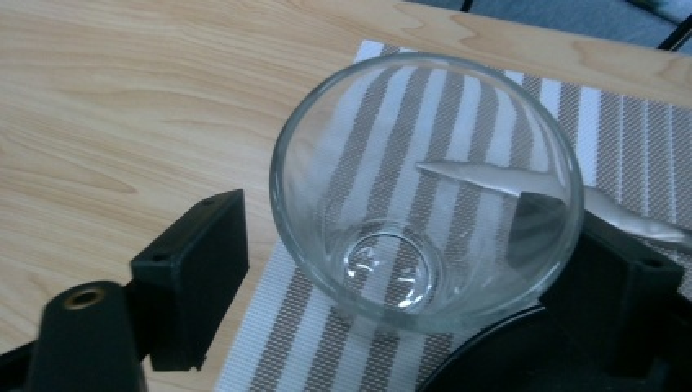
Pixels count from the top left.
[request] Straight-line distance, the surface at (558, 22) to the surface at (668, 191)? In centimetres, please. Digits only.
[reply] 114.9
[request] Assess if the surface at (278, 366) is at a larger distance from the camera than the surface at (558, 22).
[reply] Nope.
[request] Tell me how far into the scene the surface at (384, 258) sits, measured from the camera. In centimetres, please. Digits only.
[reply] 16.7
[request] Check: the surface at (152, 149) nearer than 49 centimetres to camera?
[reply] Yep.
[request] Report the depth value at the surface at (221, 106). In centimetres, please. Digits only.
[reply] 21.9
[request] I want to know how far the surface at (668, 191) is from the camera. In centimetres, please. Digits only.
[reply] 18.5
[request] What's the depth of the surface at (49, 110) in this frame? In centimetres, please. Digits only.
[reply] 22.3
